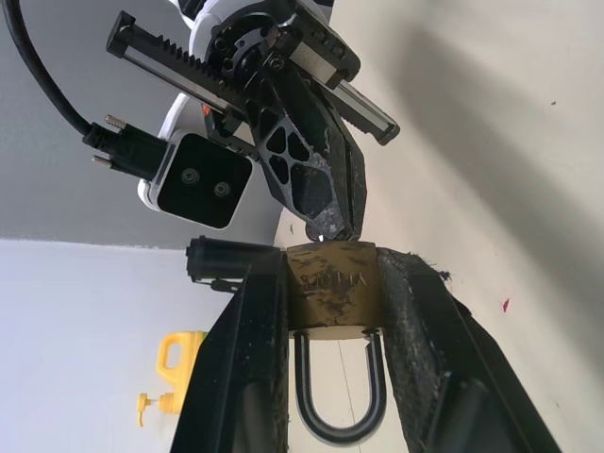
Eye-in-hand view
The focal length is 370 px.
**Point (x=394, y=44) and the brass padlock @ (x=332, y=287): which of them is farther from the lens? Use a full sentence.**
Comparing point (x=394, y=44) with the brass padlock @ (x=332, y=287), the object at greater depth is point (x=394, y=44).

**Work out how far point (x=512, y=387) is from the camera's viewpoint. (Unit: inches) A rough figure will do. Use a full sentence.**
Along the camera's viewing axis, point (x=512, y=387) is 2 inches out.

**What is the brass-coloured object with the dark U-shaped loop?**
It is a padlock.

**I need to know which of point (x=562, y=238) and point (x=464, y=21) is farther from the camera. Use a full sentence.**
For point (x=562, y=238) versus point (x=464, y=21), the deeper object is point (x=464, y=21).

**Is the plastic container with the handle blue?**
No, the plastic container with the handle is yellow.

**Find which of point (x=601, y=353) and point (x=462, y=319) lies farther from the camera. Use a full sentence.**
Of the pair point (x=601, y=353) and point (x=462, y=319), the one farther out is point (x=601, y=353).

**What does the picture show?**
A black gripper holds a padlock in front of a robotic device, with a plug, a black cylinder and a yellow container also in view.

